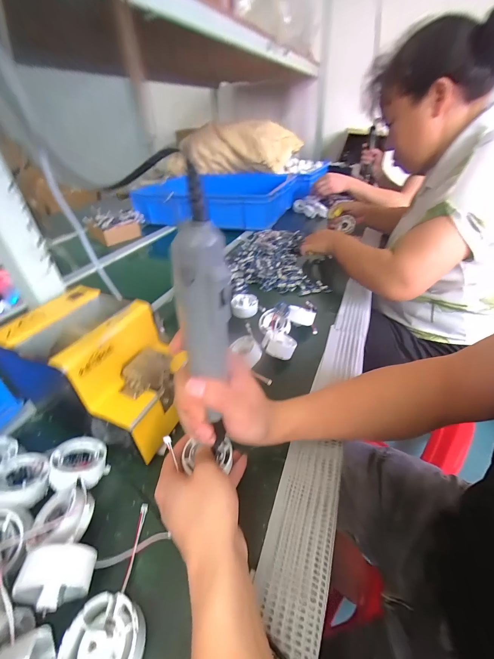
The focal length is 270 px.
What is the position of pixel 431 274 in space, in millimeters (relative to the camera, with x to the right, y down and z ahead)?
(351, -105, 510)

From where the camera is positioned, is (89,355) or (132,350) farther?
(132,350)

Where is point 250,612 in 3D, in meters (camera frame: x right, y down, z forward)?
(0.003, 0.189, 0.180)

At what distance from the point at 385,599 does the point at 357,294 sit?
20.00 inches

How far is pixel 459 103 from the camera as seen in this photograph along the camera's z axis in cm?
51.0

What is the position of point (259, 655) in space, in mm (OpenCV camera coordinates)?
(8, 201, 165)

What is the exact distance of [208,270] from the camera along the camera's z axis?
0.174m

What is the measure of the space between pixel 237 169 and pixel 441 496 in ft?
4.781

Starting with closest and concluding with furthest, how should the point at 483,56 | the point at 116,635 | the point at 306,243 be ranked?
1. the point at 116,635
2. the point at 483,56
3. the point at 306,243

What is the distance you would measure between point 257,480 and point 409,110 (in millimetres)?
714

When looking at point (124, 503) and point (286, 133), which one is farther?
point (286, 133)

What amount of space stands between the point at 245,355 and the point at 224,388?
8.20 inches

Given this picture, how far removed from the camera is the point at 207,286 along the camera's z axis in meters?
0.179

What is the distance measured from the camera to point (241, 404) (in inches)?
8.84

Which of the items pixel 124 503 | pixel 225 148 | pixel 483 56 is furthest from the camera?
pixel 225 148

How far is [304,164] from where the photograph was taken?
4.823 ft

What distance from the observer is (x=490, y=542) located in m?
0.312

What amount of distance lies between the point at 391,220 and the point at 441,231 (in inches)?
17.36

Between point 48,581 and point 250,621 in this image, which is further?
point 48,581

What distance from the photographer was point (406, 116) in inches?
21.41

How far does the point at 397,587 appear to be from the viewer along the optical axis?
351 millimetres

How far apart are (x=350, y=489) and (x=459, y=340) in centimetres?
42.9

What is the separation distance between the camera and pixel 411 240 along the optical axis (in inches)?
19.85
